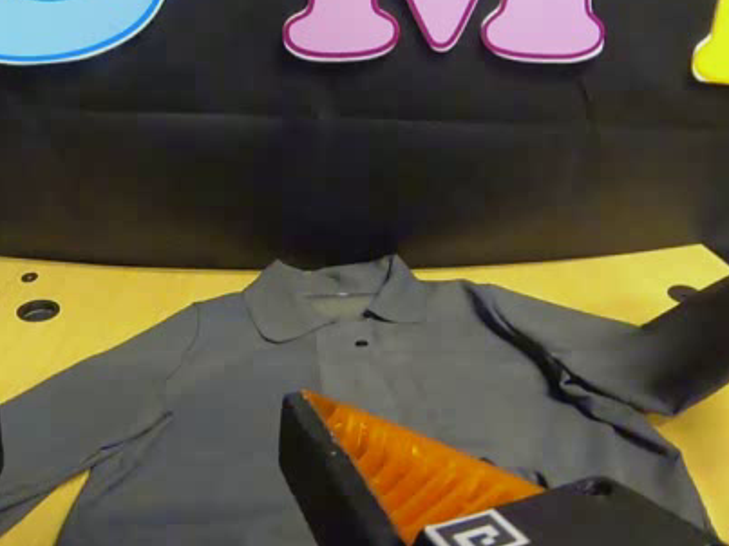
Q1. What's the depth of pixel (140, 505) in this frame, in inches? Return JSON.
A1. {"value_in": 15.6}

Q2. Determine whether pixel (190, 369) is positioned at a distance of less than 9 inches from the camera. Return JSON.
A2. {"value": false}

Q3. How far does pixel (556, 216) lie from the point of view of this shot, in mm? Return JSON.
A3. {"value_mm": 727}

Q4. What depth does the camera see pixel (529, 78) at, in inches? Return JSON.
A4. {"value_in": 23.3}

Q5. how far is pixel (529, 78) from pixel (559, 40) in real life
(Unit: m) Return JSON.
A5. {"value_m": 0.060}

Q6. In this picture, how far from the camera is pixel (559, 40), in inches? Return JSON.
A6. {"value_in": 21.9}

